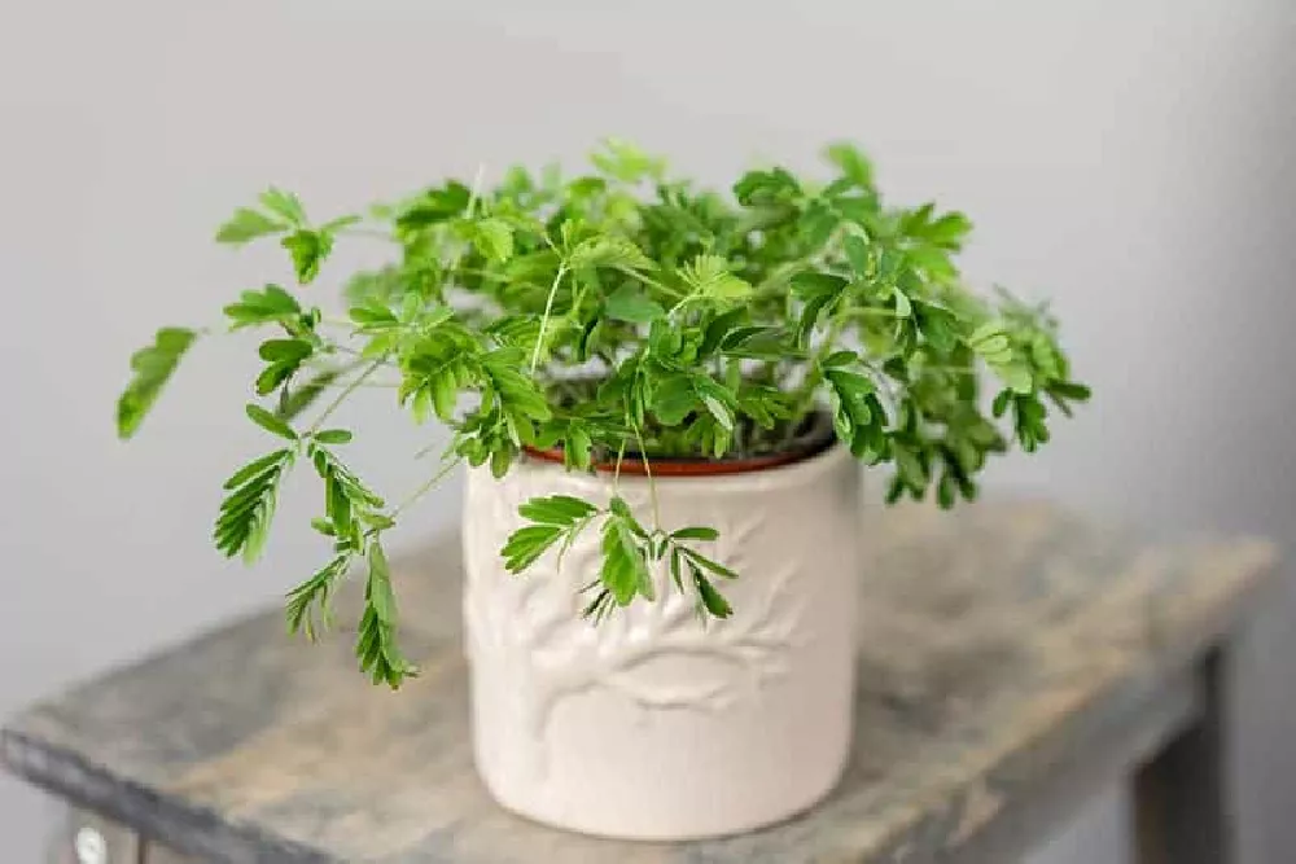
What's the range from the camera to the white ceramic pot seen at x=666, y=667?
0.819 m
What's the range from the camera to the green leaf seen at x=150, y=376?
0.799 m
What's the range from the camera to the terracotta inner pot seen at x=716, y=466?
0.816 m
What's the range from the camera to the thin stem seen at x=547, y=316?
0.757 m
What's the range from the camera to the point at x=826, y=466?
0.841 m
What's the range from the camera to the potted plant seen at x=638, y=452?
0.824 m
